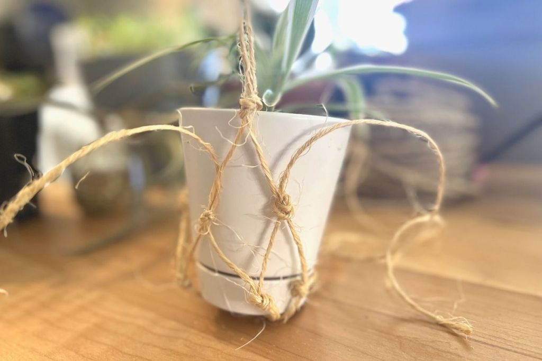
Input: The white container width (millimeters)?
Output: about 87 mm
Input: Checking: how far is the pot rim from my camera right now (millimeters)?
Output: about 255 mm
Input: How long do you think the white container is (millimeters)?
Output: about 124 mm
